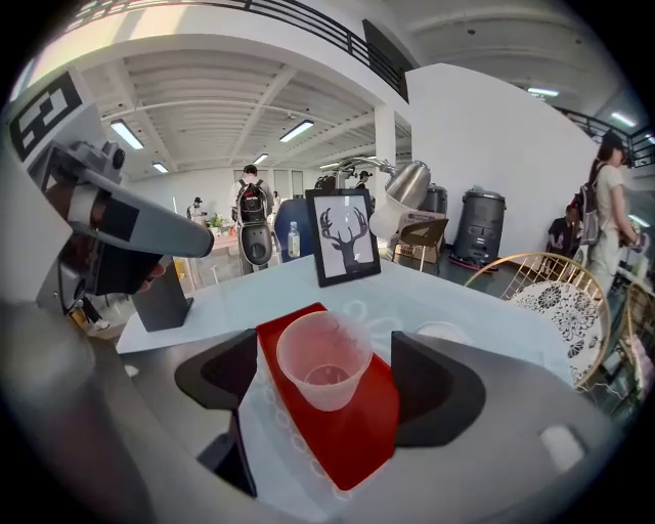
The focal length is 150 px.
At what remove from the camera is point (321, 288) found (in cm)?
30.8

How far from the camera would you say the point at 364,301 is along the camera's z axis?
0.260m

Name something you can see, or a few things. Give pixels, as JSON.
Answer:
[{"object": "cup", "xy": [325, 361]}, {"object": "red tray", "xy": [362, 434]}]

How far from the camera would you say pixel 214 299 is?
27.0cm

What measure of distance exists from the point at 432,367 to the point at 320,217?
0.294 metres

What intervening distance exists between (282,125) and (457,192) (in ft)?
11.876

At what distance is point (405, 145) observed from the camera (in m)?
3.294

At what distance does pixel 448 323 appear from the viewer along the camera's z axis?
185 millimetres

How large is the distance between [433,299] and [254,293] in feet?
1.129

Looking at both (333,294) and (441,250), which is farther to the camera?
(441,250)

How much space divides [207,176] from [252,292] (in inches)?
236.29

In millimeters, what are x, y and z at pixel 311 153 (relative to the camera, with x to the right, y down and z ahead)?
(-469, -3333, 4387)

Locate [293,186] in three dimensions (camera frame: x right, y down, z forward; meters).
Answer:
(-1.126, -2.404, 4.941)

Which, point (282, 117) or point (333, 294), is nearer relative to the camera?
point (333, 294)

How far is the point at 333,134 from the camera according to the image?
3101 mm

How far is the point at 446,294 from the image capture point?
25.1 cm

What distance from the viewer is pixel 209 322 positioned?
0.211 m

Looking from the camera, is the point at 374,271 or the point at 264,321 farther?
the point at 374,271
